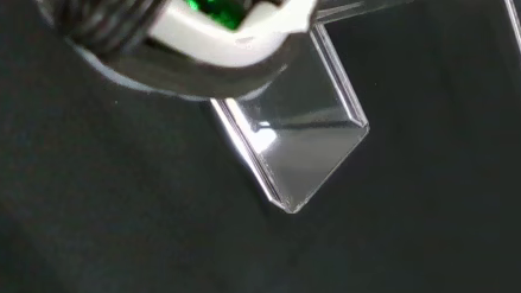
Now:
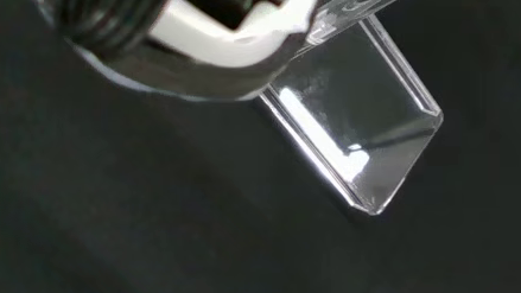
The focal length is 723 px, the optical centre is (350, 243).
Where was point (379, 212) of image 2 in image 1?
[295, 211]
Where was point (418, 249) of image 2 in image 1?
[325, 251]
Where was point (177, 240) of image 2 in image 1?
[94, 210]
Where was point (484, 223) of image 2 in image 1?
[389, 235]
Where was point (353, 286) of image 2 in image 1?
[259, 278]
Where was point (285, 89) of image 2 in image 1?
hidden
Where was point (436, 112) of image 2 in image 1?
[363, 123]
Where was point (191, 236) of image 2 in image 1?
[109, 208]
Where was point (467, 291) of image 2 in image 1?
out of view
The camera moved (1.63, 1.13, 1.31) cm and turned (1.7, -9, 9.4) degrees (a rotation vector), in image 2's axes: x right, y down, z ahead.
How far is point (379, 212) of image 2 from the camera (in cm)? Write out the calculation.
Match in image 1: (295, 211)
Lens distortion: small
Without the rotation = (295, 211) rotated by (-1.7, 9, -9.4) degrees = (406, 233)
Disparity in x = 406 − 379 = 27 px
Pixels from centre = 406 − 350 = 56 px
Depth = (focal length × move right − pixels from centre × move ahead) ÷ disparity = (723 × 1.63 − 56 × 1.31) ÷ 27 = (1178.49 − 73.36) ÷ 27 = 1105.13 ÷ 27 = 40.9 cm
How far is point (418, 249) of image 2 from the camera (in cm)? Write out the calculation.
Match in image 1: (325, 251)
Lens distortion: small
Without the rotation = (325, 251) rotated by (-1.7, 9, -9.4) degrees = (442, 267)
Disparity in x = 442 − 418 = 24 px
Pixels from centre = 442 − 350 = 92 px
Depth = (focal length × move right − pixels from centre × move ahead) ÷ disparity = (723 × 1.63 − 92 × 1.31) ÷ 24 = (1178.49 − 120.52) ÷ 24 = 1057.97 ÷ 24 = 44.1 cm
